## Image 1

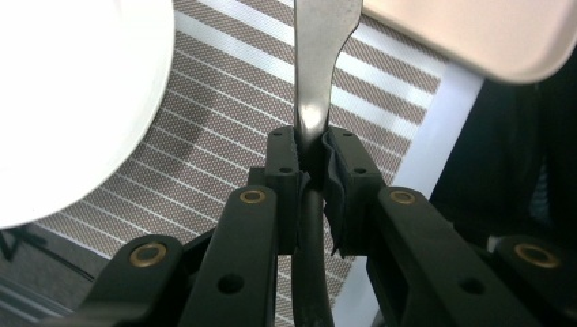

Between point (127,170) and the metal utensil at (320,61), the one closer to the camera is the metal utensil at (320,61).
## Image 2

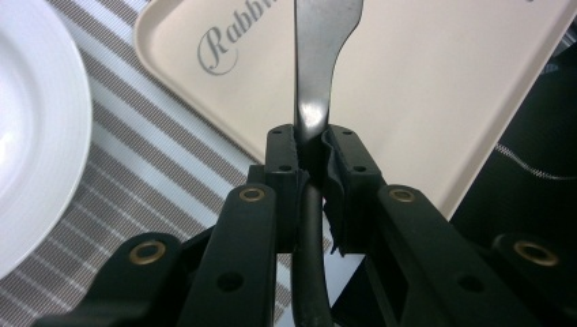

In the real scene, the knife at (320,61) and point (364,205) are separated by 52 millimeters, point to point.
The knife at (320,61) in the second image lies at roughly 102 millimeters from the camera.
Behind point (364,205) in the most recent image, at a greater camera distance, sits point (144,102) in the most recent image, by 128 millimeters.
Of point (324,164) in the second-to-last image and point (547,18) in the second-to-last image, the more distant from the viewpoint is point (547,18) in the second-to-last image.
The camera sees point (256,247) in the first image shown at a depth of 60 millimeters.
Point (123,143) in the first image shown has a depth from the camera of 162 millimeters.
